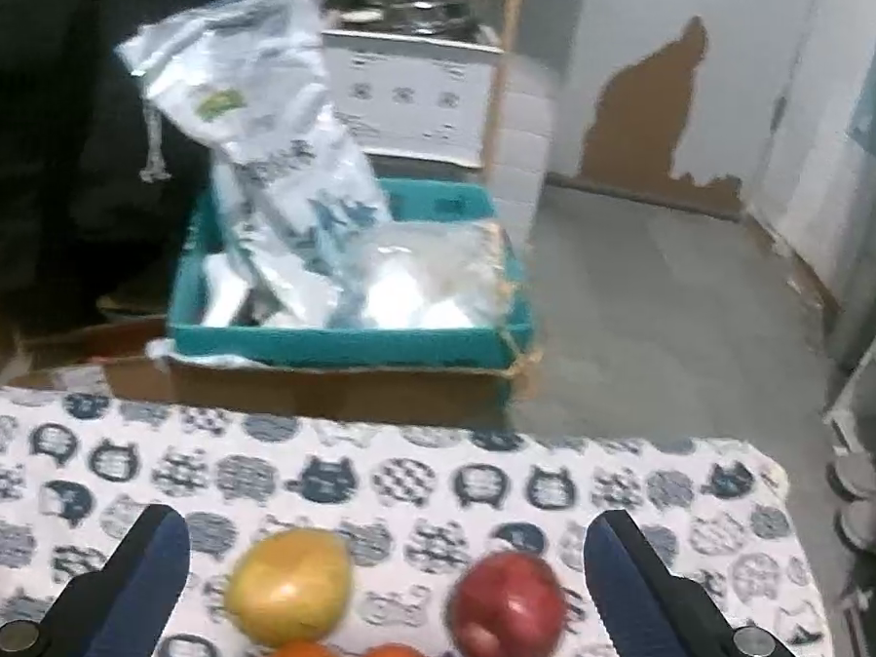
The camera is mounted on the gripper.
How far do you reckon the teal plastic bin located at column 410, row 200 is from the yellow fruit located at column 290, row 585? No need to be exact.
about 56 cm

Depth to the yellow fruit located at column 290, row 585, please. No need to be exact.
about 30 cm

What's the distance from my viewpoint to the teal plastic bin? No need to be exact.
about 74 cm

